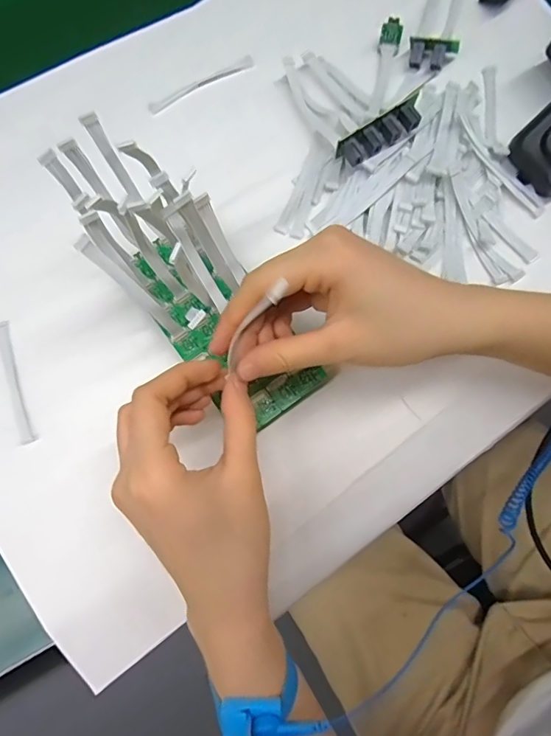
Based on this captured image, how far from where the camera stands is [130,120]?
14.64 inches

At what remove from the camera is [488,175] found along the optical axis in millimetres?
338

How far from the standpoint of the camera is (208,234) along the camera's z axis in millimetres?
262

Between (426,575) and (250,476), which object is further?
(426,575)

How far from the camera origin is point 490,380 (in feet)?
0.984

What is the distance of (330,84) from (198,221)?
0.652ft

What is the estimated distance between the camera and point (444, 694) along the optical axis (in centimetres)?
39.7

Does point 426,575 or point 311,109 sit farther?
point 426,575

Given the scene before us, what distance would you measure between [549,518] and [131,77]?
21.41 inches

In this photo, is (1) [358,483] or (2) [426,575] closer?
(1) [358,483]

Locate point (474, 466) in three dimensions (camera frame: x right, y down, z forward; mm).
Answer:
(223, 110, 527)

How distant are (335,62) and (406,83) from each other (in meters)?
0.059

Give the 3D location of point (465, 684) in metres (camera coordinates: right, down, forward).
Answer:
(0.162, 0.269, 0.400)

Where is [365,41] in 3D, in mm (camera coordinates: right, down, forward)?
(71, -259, 374)

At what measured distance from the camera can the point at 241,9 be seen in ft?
1.273

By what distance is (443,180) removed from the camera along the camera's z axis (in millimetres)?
333

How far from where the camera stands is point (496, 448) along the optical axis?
50.6 centimetres

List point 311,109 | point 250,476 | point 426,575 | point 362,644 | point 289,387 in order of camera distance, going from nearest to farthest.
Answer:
point 250,476, point 289,387, point 311,109, point 362,644, point 426,575

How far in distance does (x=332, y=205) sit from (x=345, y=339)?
0.150m

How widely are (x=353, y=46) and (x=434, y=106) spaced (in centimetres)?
8.4

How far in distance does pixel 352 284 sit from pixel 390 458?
13.8 cm

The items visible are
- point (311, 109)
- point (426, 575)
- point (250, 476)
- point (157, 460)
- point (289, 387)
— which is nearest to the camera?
point (157, 460)

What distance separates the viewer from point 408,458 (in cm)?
31.1
